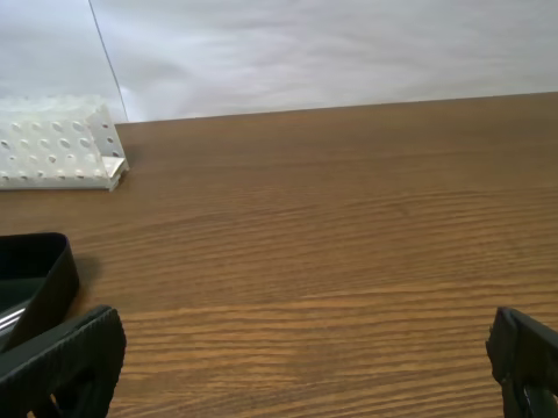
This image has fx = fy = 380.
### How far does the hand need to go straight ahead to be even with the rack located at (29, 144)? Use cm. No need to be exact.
32 centimetres

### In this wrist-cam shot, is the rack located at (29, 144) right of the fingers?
no

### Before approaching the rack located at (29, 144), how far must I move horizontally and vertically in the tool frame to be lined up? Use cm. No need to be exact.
30 centimetres left, then 6 centimetres down

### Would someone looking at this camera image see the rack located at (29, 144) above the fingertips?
yes

